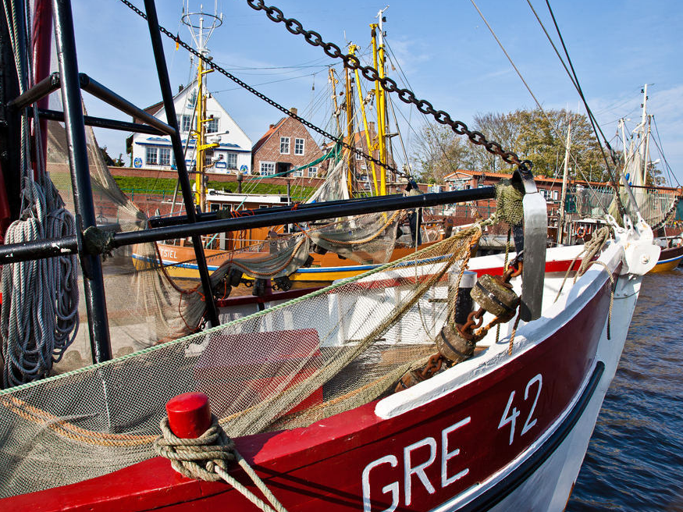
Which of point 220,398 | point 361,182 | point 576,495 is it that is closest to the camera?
point 220,398

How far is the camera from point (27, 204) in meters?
2.38

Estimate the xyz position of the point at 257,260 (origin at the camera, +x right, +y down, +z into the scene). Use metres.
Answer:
(-1.49, 0.08, 7.47)

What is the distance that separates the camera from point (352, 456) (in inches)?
69.7

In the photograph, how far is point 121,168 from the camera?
1195 inches

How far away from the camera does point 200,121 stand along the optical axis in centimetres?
1507

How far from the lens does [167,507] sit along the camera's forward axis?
4.98 feet

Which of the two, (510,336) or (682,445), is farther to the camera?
(682,445)

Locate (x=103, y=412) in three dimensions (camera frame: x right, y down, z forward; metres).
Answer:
(-0.99, 0.65, 1.73)

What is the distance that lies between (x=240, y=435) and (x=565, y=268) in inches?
209

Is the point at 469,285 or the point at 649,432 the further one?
the point at 649,432

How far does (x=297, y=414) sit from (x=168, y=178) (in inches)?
1203

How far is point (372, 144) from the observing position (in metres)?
17.1

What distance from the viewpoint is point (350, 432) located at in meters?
1.75

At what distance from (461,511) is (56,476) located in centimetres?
193

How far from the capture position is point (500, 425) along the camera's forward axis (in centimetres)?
231

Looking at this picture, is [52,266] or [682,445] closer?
[52,266]

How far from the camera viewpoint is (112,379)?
5.51 ft

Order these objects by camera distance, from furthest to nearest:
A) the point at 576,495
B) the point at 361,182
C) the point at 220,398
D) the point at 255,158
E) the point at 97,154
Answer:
the point at 255,158
the point at 361,182
the point at 576,495
the point at 97,154
the point at 220,398

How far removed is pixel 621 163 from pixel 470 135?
1366 inches

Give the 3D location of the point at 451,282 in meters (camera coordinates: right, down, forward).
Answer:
(0.59, 0.14, 2.25)

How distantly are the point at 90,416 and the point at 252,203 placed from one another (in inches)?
624

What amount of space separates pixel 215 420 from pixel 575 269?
19.3ft
